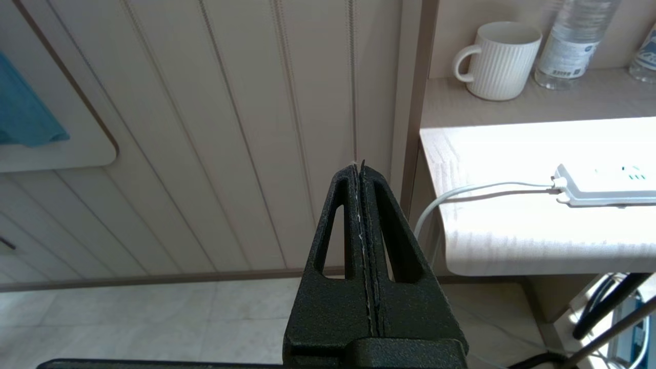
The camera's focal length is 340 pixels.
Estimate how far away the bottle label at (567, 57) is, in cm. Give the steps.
Physical size: about 5.8 cm
Endpoints: (565, 78), (570, 42)
Size in the image = sqrt((570 - 565)^2 + (78 - 42)^2) = 36 px
Distance = focal length * physical size / size in the image = 340 * 5.8 / 36 = 54.8 cm
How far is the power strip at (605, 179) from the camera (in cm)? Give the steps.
Physical size: about 5.0 cm
Endpoints: (605, 165), (605, 205)
Size in the image = 205 - 165 = 40 px
Distance = focal length * physical size / size in the image = 340 * 5.0 / 40 = 42.5 cm
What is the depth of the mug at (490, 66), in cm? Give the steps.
Physical size: about 13.2 cm
Endpoints: (480, 97), (507, 21)
Size in the image = sqrt((507 - 480)^2 + (97 - 21)^2) = 81 px
Distance = focal length * physical size / size in the image = 340 * 13.2 / 81 = 55.4 cm
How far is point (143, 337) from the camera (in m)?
1.177
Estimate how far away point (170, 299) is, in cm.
126.0
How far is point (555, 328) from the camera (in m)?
1.104
